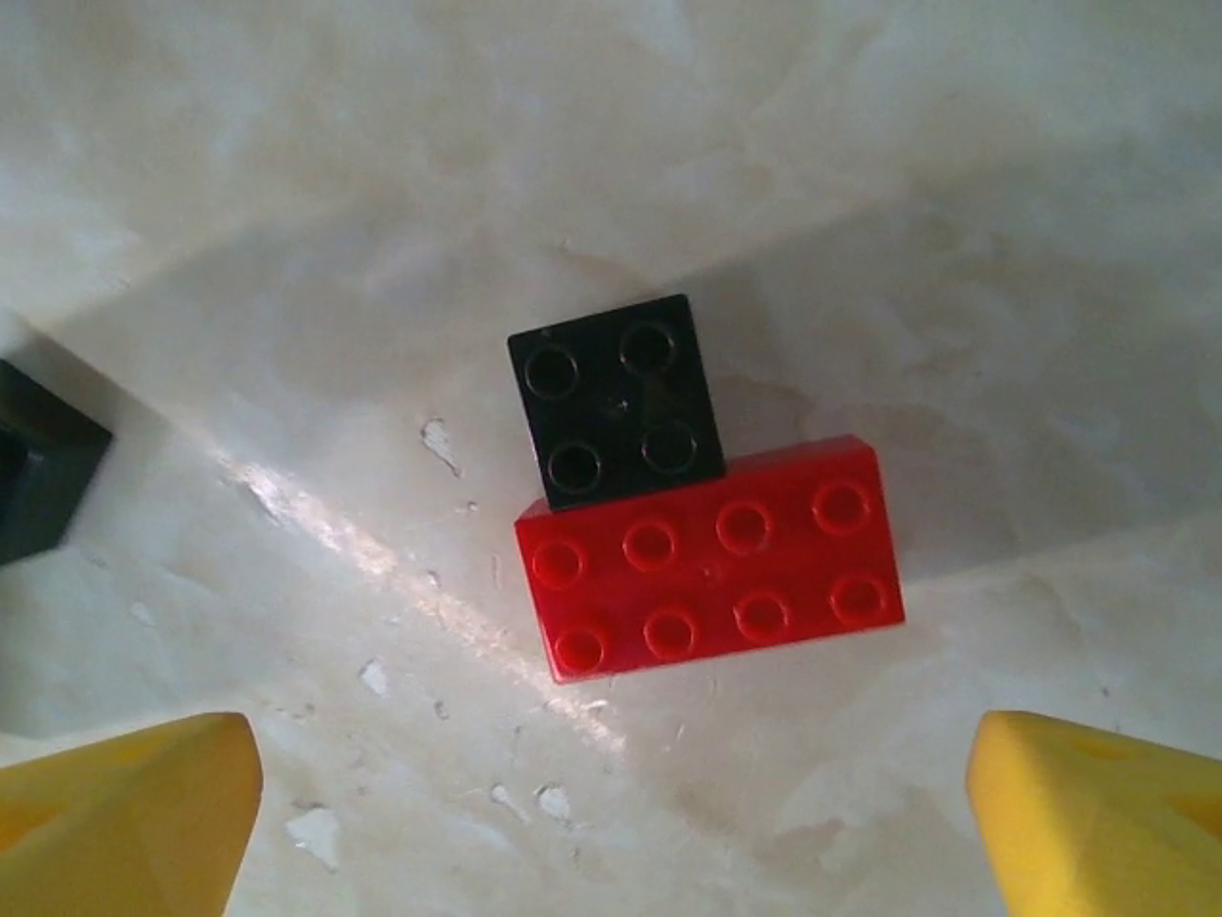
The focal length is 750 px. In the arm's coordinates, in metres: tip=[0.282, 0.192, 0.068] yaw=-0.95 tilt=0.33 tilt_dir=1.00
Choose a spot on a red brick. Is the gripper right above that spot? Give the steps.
Red brick: pixel (715, 560)
Going straight down, the gripper lands at: (643, 637)
Error right in the picture ≈ 0.011 m
Error up in the picture ≈ 0.014 m
Picture right, in the arm's axes = (cos(yaw), sin(yaw)) = (cos(-0.95), sin(-0.95)) = (0.582, -0.813)
Picture up, in the arm's axes = (-sin(yaw), cos(yaw)) = (0.813, 0.582)
Move = error right × picture right + error up × picture up = 0.011 × (0.582, -0.813) + 0.014 × (0.813, 0.582) = (0.018, -0.001) m
Goal = tip + move = (0.282, 0.192) + (0.018, -0.001) = (0.300, 0.191) m
Length of the move = √(0.018² + (-0.001)²) = 0.018 m
Lined up (within 0.02 m)? 0.018 < 0.02, so yes
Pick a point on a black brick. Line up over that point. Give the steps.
Black brick: pixel (615, 400)
Going straight down, the gripper lands at: (643, 637)
Error right in the picture ≈ -0.005 m
Error up in the picture ≈ 0.041 m
Picture right, in the arm's axes = (cos(yaw), sin(yaw)) = (cos(-0.95), sin(-0.95)) = (0.582, -0.813)
Picture up, in the arm's axes = (-sin(yaw), cos(yaw)) = (0.813, 0.582)
Move = error right × picture right + error up × picture up = -0.005 × (0.582, -0.813) + 0.041 × (0.813, 0.582) = (0.030, 0.028) m
Goal = tip + move = (0.282, 0.192) + (0.030, 0.028) = (0.312, 0.220) m
Length of the move = √(0.030² + 0.028²) = 0.041 m
Lined up to begin with (within 0.02 m)? 0.041 ≥ 0.02, so no
